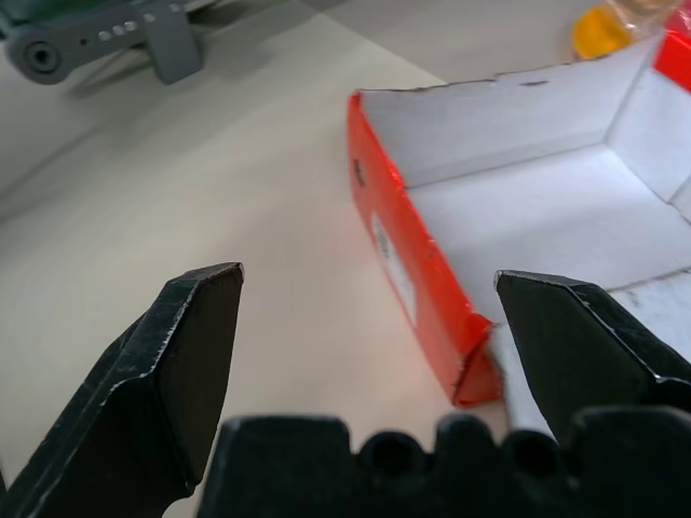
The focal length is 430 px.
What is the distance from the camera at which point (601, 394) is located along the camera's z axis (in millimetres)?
67

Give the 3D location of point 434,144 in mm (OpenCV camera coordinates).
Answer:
(60, -75, 275)

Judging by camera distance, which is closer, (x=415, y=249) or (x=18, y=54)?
(x=415, y=249)

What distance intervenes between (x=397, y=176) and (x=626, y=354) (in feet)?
0.467

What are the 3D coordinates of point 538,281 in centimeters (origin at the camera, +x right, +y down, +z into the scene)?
(4.0, 0.4, 8.6)

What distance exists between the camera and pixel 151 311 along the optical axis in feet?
0.227

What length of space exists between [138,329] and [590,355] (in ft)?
0.239

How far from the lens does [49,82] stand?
1.072 feet

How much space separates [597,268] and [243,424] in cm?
26.1

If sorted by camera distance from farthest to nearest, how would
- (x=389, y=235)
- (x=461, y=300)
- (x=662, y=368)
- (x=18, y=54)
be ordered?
(x=18, y=54) > (x=389, y=235) > (x=461, y=300) > (x=662, y=368)

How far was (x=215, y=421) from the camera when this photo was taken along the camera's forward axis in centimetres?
7.7

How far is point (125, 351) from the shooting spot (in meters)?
0.062

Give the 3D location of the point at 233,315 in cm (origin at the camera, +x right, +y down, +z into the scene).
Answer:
(-2.4, 1.2, 9.4)

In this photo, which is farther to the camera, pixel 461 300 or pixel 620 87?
pixel 620 87

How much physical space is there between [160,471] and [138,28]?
1.295ft

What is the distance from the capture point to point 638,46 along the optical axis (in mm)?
257

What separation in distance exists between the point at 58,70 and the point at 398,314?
0.323m

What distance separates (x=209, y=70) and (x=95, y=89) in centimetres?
10.5

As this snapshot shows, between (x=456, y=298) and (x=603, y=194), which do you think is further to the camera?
(x=603, y=194)

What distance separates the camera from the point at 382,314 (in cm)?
22.9

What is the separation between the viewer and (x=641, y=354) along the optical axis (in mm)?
62

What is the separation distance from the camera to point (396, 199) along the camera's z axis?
0.198m

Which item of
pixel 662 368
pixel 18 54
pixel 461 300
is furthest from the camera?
pixel 18 54
